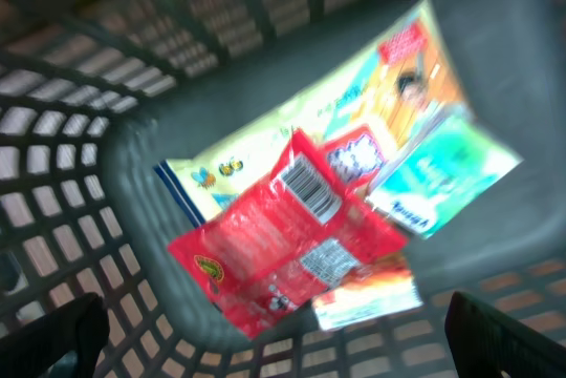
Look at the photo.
To get the teal pack to the red bag seen at (299, 231), which way does it have to go in the frame: down or up? -> down
In terms of the image's left and right, which way does the teal pack go to reach the red bag seen at (299, 231)? -> left
